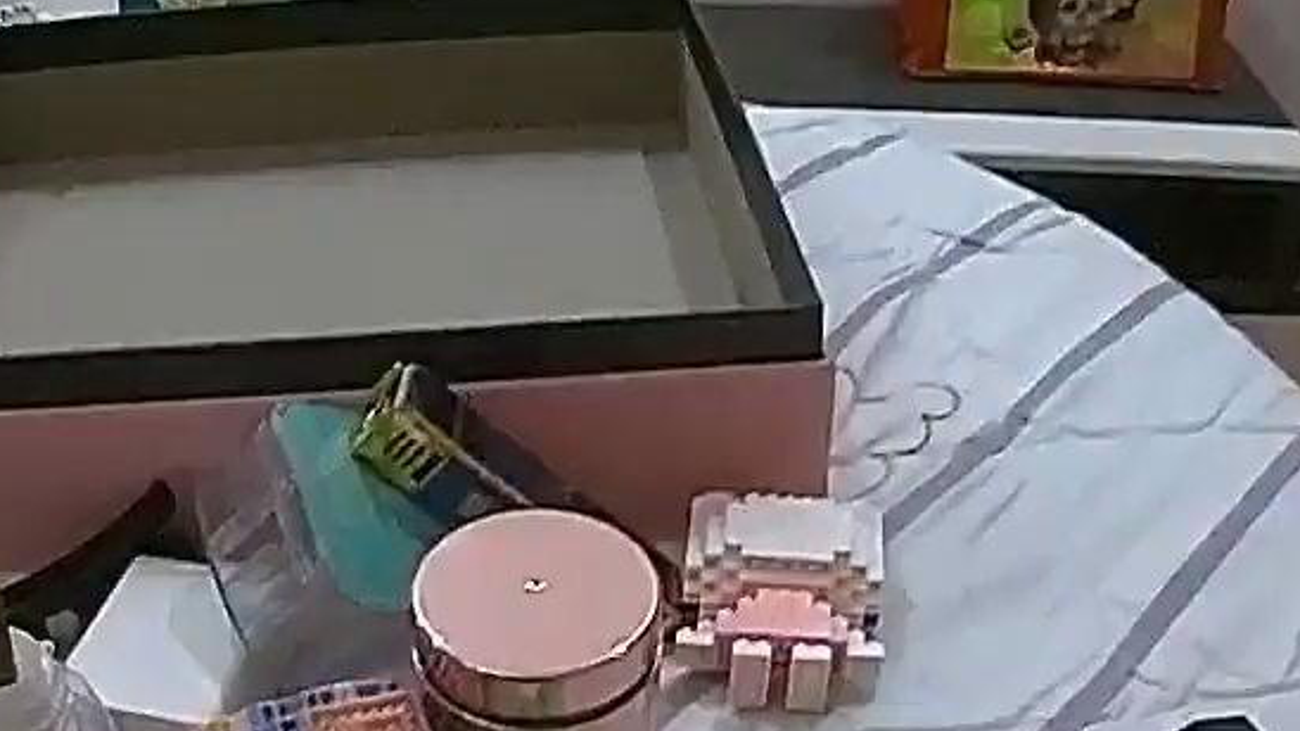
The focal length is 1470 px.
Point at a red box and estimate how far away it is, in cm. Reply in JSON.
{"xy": [997, 1], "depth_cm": 131.5}
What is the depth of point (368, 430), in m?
0.294
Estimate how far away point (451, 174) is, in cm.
50.3
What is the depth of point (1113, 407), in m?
0.370
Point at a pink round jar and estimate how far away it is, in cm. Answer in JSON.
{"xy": [537, 613], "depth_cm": 25.3}
